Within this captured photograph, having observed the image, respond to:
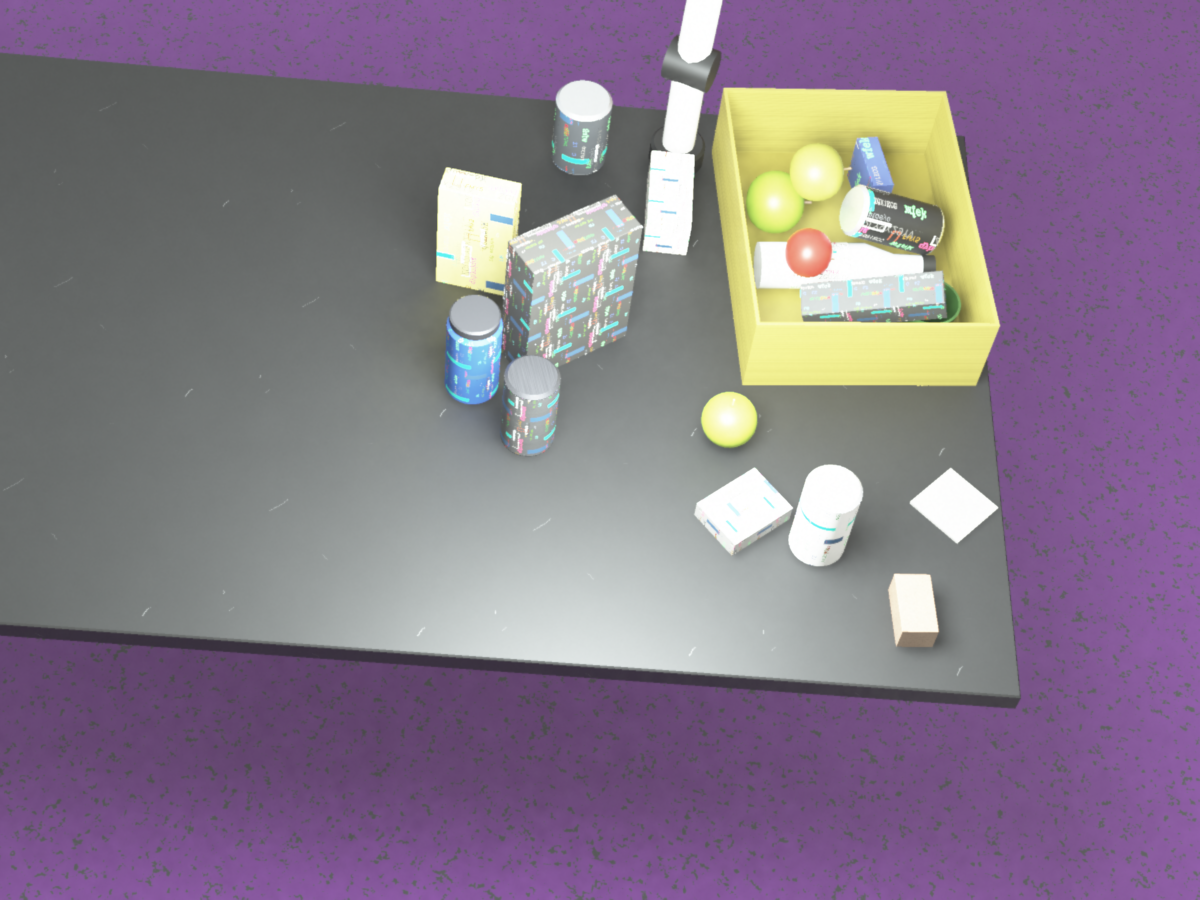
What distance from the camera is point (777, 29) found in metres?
3.82

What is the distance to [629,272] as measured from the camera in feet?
7.85

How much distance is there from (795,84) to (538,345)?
4.986ft

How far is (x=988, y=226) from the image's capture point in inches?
140.51

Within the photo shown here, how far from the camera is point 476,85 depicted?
366.4 cm

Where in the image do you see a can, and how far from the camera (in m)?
(581, 127), 2.576 m

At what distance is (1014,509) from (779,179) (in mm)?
902

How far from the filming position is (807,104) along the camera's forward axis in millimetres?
2633

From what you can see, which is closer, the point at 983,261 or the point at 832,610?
the point at 832,610

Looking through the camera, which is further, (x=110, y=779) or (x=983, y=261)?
(x=110, y=779)

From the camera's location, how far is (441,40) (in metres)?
3.72

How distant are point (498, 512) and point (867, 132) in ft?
2.57

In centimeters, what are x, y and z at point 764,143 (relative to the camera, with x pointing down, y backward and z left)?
(-41.7, -268.9, -22.4)

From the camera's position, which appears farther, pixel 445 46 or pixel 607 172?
pixel 445 46

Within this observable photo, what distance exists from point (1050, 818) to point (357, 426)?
122.2 cm

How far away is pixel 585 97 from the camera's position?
2586mm

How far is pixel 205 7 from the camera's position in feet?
12.21

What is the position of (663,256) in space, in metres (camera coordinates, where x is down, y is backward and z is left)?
(-0.253, -2.584, -0.083)
